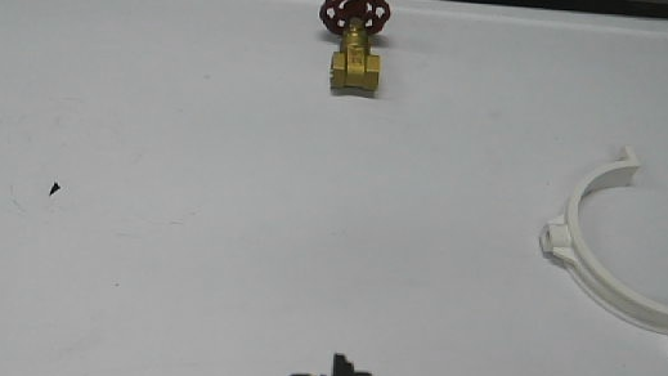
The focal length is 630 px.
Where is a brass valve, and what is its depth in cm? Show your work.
Location: (357, 67)
Endpoints: (336, 52), (377, 55)
Size in pixels = √((377 − 336)² + (55 − 52)²) = 41 px
Physical size ≈ 2.9 cm
Depth = focal length × physical size / size in pixels = 630 × 2.9 / 41 = 44.6 cm
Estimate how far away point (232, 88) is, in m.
0.454
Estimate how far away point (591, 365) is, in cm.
35.7
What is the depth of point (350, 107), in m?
0.455
